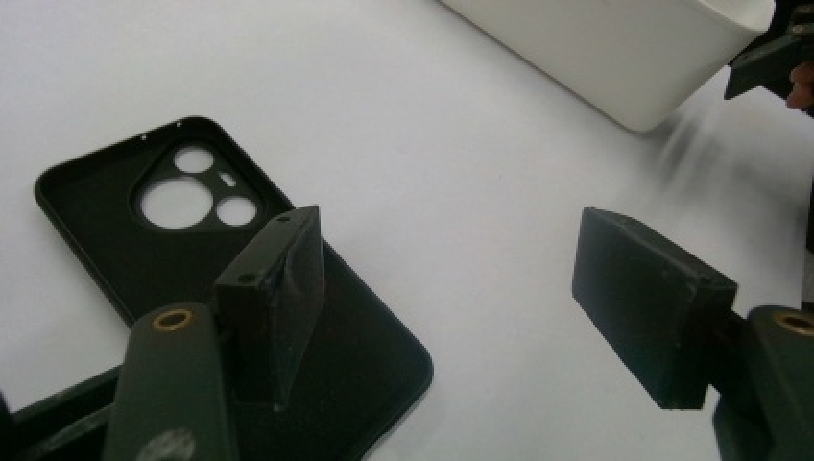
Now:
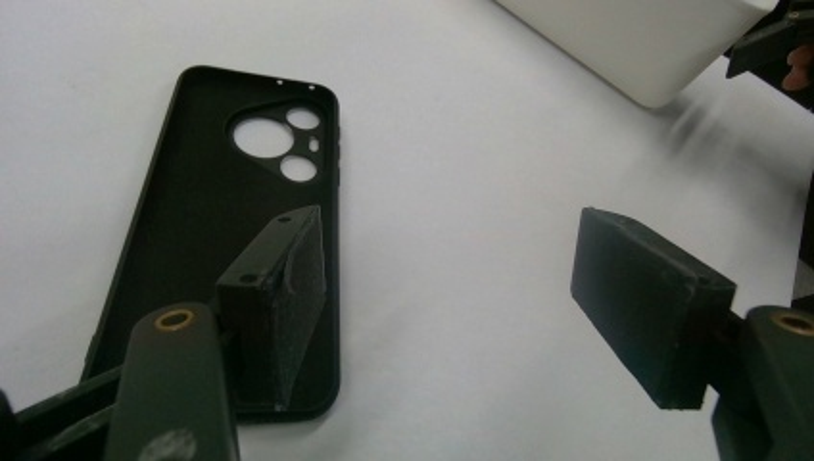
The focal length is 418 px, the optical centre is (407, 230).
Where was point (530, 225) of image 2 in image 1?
[510, 293]
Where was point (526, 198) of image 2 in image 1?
[506, 259]
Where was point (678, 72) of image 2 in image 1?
[667, 94]
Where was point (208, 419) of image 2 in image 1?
on the gripper
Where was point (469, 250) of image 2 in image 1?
[441, 334]
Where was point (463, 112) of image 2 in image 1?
[433, 159]
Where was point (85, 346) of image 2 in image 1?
out of view
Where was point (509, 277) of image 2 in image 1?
[487, 363]
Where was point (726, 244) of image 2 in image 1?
hidden
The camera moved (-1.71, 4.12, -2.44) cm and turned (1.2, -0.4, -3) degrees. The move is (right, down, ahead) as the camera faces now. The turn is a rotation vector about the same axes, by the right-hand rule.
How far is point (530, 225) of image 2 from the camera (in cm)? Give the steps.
Match in image 1: (510, 293)
Lens distortion: small
With the camera's turn undone = (510, 293) rotated by (-1.2, 0.4, 3) degrees = (510, 308)
Shift in y = 308 - 225 = 83 px
Pixels from centre = 308 - 230 = 78 px
Depth = (focal length × move down - pixels from centre × move ahead) / shift = (418 × 4.12 - 78 × (-2.44)) / 83 = (1722.16 - (-190.32)) / 83 = 1912.48 / 83 = 23.0 cm
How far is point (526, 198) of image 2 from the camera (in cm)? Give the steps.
Match in image 1: (506, 259)
Lens distortion: small
With the camera's turn undone = (506, 259) rotated by (-1.2, 0.4, 3) degrees = (507, 273)
Shift in y = 273 - 198 = 75 px
Pixels from centre = 273 - 230 = 43 px
Depth = (focal length × move down - pixels from centre × move ahead) / shift = (418 × 4.12 - 43 × (-2.44)) / 75 = (1722.16 - (-104.92)) / 75 = 1827.08 / 75 = 24.4 cm
